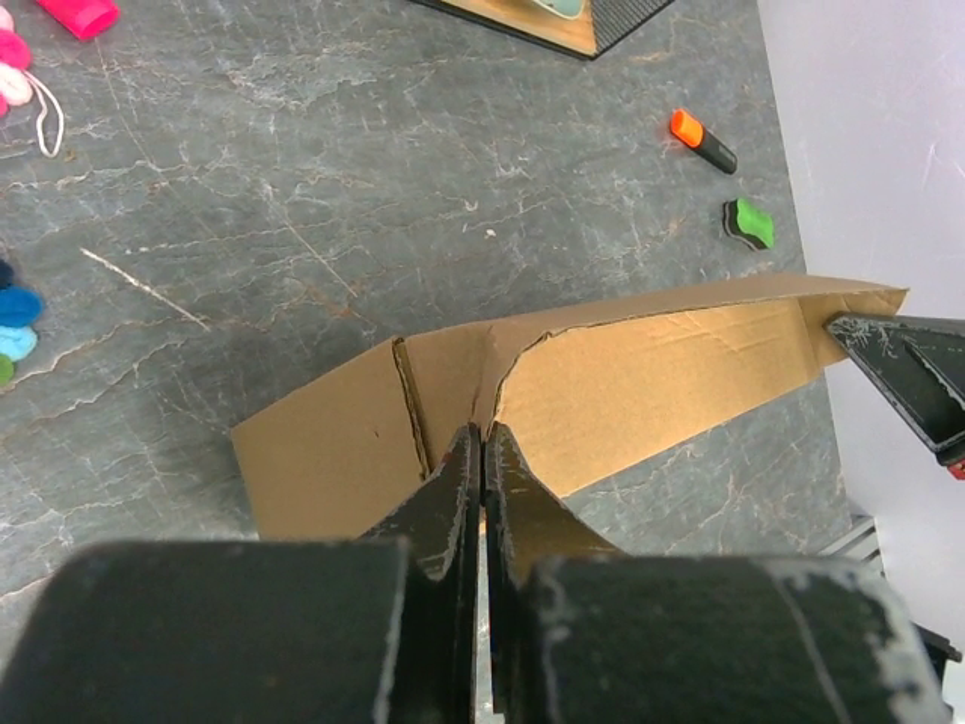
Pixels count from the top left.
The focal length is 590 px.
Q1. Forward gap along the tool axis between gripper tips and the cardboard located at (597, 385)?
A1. around 5.0 cm

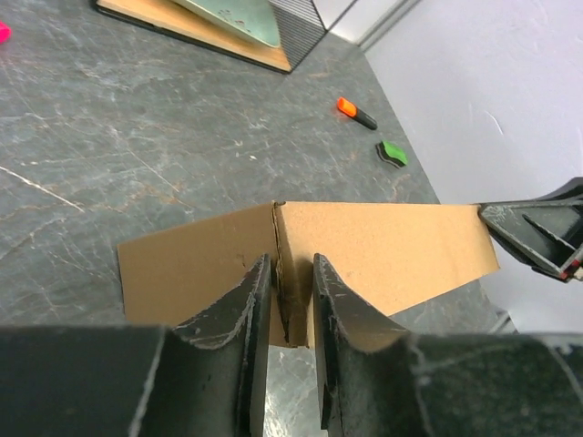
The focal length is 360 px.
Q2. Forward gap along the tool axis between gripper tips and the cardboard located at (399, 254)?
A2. around 3.2 cm

